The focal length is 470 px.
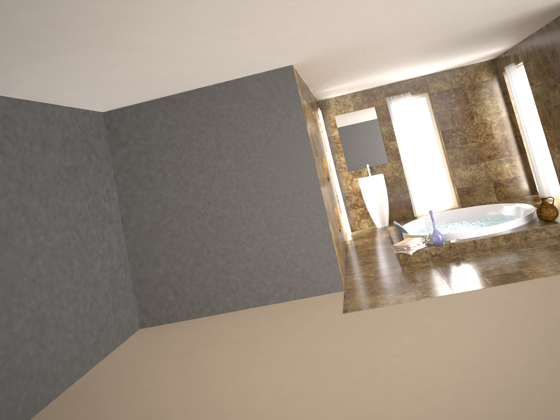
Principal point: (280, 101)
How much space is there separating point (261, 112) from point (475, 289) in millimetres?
2720

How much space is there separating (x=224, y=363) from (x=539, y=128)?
6.80 meters

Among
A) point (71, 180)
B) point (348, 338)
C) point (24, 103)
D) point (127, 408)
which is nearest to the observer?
point (127, 408)

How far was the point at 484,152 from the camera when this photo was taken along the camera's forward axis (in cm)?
854

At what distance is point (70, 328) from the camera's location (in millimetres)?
4158

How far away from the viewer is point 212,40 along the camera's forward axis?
3765mm

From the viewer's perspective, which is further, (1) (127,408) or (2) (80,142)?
(2) (80,142)

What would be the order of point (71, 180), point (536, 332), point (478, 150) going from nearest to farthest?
point (536, 332)
point (71, 180)
point (478, 150)

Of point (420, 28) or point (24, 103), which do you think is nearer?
point (24, 103)

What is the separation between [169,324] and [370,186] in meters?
4.32

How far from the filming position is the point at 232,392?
3.19 metres

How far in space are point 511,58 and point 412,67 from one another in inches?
71.1

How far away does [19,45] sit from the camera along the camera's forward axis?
2977 mm

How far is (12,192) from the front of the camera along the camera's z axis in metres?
3.86

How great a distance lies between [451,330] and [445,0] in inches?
104

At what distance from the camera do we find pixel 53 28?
2.83 meters

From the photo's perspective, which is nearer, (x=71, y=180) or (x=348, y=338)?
(x=348, y=338)

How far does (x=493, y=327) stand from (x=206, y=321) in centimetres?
294

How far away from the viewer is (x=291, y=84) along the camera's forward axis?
5315mm

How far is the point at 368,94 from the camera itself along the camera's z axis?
353 inches

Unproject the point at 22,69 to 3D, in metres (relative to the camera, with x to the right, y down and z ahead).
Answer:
(-1.88, -0.23, 3.45)

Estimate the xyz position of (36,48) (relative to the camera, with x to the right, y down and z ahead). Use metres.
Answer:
(-1.60, -0.35, 3.10)

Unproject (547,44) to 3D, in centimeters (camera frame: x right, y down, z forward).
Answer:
(366, -78, 648)
